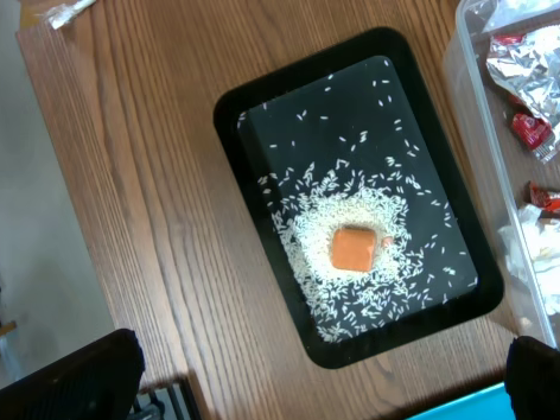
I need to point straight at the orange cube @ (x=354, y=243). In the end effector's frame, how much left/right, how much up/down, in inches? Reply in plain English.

Aligning the claw with the orange cube @ (x=354, y=243) in the end effector's frame takes 1.1 in right and 4.3 in down.

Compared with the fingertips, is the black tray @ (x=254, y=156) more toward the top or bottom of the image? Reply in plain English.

The black tray @ (x=254, y=156) is nearer the top of the image than the fingertips.

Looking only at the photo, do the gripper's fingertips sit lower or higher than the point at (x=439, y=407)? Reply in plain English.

In the photo, the gripper's fingertips appear higher than the point at (x=439, y=407).

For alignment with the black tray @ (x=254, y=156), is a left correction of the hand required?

yes

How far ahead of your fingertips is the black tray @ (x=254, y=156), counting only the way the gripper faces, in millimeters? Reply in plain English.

Looking down the gripper's axis, the fingertips are behind the black tray @ (x=254, y=156) by 301 mm.

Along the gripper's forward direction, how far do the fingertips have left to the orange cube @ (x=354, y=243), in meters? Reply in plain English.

Along the tool axis, the orange cube @ (x=354, y=243) sits beyond the tool tip by 0.237 m.

